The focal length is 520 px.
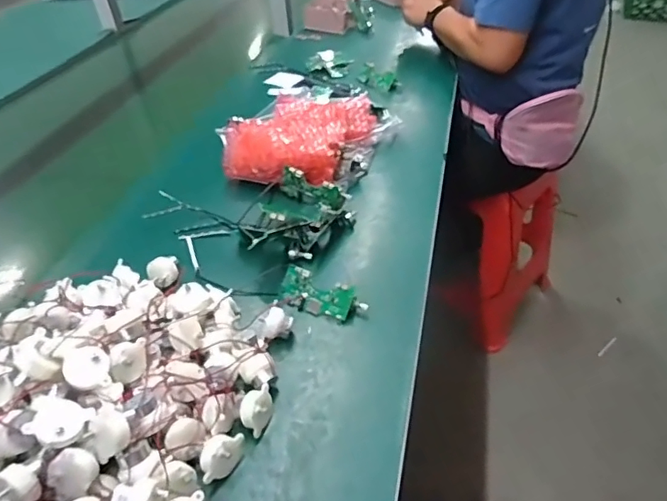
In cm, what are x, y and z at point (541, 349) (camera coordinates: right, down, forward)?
(56.0, 26.6, 135.1)

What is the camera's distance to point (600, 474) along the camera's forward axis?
1.191 metres

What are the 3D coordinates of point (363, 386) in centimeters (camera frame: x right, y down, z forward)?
(2.9, 13.2, 50.1)

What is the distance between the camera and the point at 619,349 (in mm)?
1273

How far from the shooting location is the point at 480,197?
3.842 feet

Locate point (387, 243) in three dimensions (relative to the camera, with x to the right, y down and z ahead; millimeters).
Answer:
(107, -13, 1009)

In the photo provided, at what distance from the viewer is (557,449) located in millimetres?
1251

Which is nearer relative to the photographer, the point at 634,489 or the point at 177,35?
the point at 634,489

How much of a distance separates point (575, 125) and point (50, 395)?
3.432ft

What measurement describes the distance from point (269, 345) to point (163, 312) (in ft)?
0.371

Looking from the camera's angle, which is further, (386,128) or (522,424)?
(522,424)

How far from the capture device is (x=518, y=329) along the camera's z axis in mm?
1422

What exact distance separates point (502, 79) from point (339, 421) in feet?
2.661

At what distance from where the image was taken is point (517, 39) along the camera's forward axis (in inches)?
36.71

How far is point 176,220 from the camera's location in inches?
27.43

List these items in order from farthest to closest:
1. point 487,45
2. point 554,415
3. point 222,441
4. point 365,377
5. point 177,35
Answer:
point 177,35, point 554,415, point 487,45, point 365,377, point 222,441

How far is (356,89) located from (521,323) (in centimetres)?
83.8

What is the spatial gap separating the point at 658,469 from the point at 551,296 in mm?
496

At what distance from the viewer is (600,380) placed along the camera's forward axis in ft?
4.088

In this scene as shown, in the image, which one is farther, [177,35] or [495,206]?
[177,35]

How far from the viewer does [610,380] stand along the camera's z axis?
123.1 cm

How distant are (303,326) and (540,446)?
0.990 meters

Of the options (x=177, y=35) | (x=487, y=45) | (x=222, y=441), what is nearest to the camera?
(x=222, y=441)
